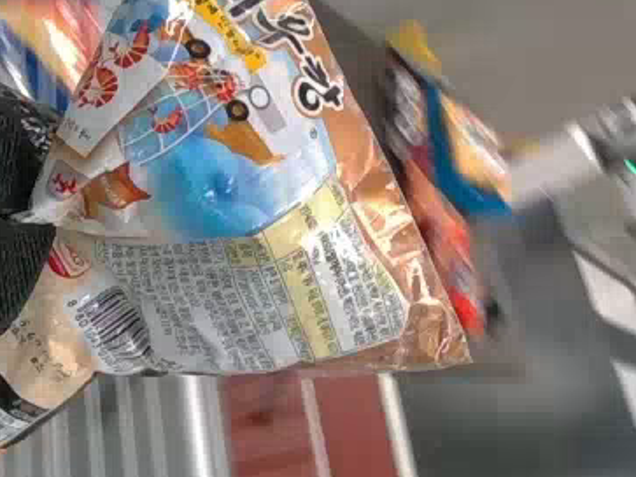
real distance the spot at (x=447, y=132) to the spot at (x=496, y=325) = 0.42 m
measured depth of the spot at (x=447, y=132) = 1.43 m
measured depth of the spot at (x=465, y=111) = 1.51 m
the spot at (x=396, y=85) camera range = 1.42 m
